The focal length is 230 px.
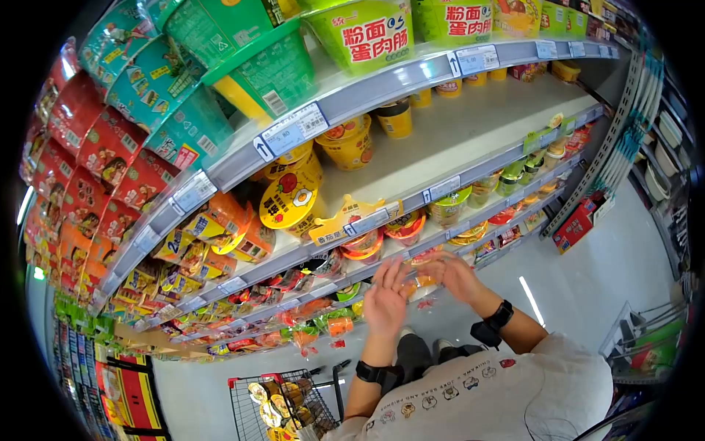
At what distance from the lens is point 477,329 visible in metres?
0.343

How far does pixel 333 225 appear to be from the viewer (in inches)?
17.76

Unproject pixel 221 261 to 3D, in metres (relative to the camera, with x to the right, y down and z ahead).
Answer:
(-0.350, 0.105, 0.485)

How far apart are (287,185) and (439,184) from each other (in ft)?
1.035

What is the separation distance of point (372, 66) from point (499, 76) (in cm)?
66.0

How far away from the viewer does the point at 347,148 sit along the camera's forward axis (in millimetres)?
479

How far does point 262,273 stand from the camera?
1.672 feet

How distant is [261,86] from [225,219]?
10.59 inches

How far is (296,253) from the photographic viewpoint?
1.647ft

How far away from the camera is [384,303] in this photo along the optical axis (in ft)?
1.290

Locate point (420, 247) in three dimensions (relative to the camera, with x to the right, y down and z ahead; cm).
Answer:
(19.0, 8.9, 70.2)

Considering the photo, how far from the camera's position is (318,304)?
2.877ft

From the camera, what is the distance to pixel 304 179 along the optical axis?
437 millimetres

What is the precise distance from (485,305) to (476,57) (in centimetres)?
42.6

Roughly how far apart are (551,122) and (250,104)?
26.03 inches

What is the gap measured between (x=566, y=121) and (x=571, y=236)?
1047 mm

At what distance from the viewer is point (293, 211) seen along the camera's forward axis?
408mm

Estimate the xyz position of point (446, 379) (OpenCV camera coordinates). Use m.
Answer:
(0.118, 0.220, 0.239)
